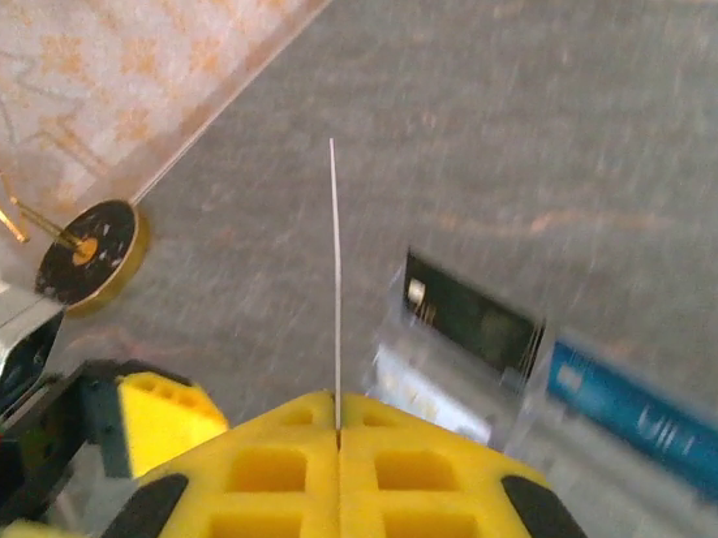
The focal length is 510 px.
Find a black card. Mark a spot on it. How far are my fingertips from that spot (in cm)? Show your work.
Where the fingertips would meet: pixel (344, 419), depth ≈ 9.3 cm
Black card: pixel (495, 332), depth ≈ 26.9 cm
Forward = object depth − fingertip depth = 26.9 − 9.3 = 17.6 cm
Right of the fingertips ≈ 8.1 cm
Down from the fingertips ≈ 2.1 cm
Straight-line distance = √(forward² + right² + down²) = √(17.6² + 8.1² + 2.1²) = 19.5 cm
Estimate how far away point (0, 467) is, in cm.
21.3
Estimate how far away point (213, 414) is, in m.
0.27
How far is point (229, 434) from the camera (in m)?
0.07
